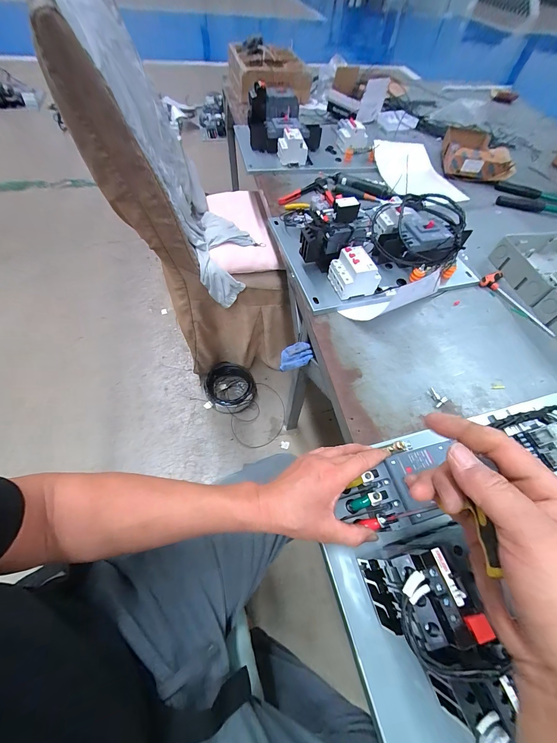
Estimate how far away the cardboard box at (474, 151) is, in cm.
95.0
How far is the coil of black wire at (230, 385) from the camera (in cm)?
112.4
